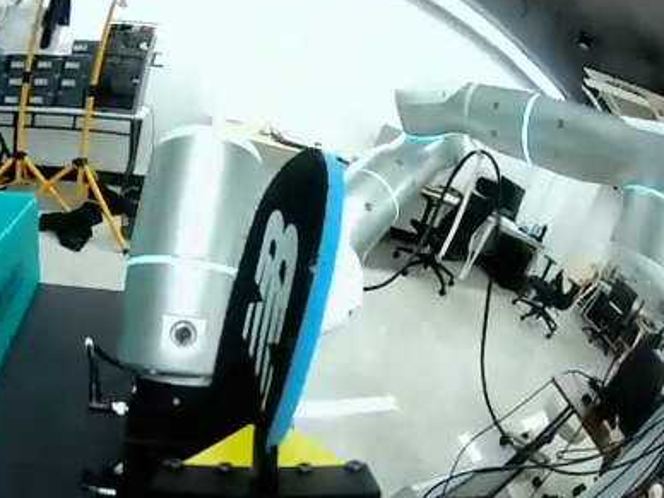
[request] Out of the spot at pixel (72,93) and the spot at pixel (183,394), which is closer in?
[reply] spot at pixel (183,394)
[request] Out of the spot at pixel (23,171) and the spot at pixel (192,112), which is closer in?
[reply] spot at pixel (23,171)
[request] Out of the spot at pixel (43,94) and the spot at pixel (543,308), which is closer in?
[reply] spot at pixel (43,94)
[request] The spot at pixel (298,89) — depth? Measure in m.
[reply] 2.9
